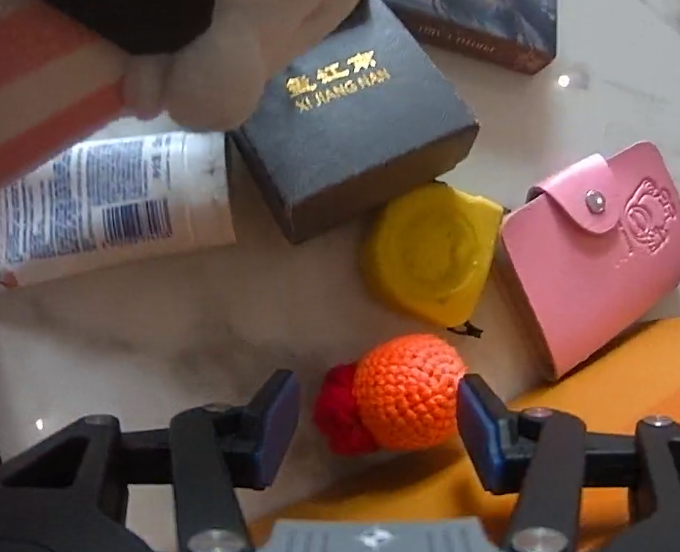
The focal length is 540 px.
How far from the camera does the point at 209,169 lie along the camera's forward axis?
18.1cm

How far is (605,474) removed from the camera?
0.089 metres

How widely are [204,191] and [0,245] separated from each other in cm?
8.9

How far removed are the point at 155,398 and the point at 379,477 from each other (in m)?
0.091

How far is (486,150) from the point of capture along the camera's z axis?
0.232m

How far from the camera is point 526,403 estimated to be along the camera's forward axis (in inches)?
8.37

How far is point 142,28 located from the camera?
7.2 centimetres

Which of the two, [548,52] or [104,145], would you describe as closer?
[104,145]

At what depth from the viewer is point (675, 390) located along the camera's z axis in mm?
155

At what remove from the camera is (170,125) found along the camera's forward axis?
206mm

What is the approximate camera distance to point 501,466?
0.312 ft

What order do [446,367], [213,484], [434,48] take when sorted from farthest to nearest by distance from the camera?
1. [434,48]
2. [446,367]
3. [213,484]

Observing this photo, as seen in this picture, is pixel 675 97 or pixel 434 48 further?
pixel 675 97

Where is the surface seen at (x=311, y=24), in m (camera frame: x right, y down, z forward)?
(-0.006, -0.046, 0.093)

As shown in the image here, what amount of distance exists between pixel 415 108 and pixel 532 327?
103mm

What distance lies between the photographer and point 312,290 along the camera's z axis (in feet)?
0.703

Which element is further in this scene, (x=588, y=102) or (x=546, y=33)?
(x=588, y=102)

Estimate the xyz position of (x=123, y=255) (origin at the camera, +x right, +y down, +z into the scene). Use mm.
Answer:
(-78, -7, 185)

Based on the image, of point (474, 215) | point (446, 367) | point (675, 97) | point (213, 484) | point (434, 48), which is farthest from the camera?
point (675, 97)

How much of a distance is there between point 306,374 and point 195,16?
158 mm

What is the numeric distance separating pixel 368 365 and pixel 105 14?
5.63 inches

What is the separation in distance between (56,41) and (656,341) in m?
0.234

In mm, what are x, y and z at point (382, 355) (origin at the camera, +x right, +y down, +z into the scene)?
(14, 27, 184)
